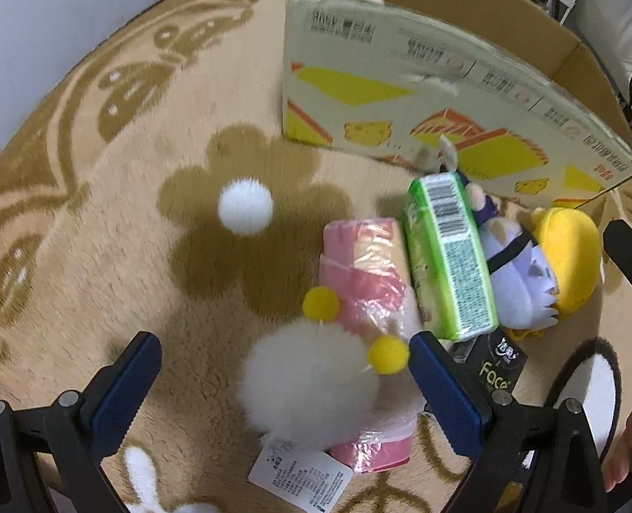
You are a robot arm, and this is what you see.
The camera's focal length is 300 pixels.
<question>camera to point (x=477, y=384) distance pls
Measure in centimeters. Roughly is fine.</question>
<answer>roughly 7 centimeters</answer>
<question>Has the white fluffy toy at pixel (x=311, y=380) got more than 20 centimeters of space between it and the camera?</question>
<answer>no</answer>
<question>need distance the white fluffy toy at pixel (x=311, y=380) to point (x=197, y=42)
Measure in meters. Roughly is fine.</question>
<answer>roughly 0.30 meters</answer>
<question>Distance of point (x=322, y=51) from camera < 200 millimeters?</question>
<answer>yes</answer>
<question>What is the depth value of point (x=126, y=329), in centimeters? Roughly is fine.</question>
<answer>roughly 14 centimeters</answer>
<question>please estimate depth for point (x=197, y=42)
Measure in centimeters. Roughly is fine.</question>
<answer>roughly 22 centimeters</answer>
